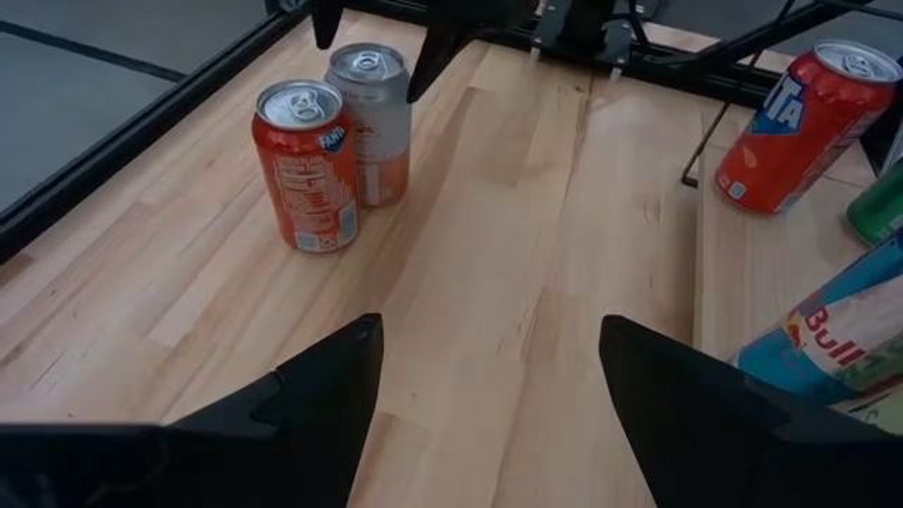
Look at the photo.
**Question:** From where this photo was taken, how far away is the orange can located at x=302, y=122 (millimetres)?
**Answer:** 282mm.

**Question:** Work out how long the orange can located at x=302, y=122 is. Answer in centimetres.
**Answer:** 12.5cm.

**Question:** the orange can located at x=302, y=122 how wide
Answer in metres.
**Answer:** 0.061m.

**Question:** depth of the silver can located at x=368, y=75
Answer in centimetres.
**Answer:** 32.1cm.

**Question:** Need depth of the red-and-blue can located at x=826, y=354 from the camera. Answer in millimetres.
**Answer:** 212mm.

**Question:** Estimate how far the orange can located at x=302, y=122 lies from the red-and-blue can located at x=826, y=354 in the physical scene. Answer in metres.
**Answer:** 0.306m.

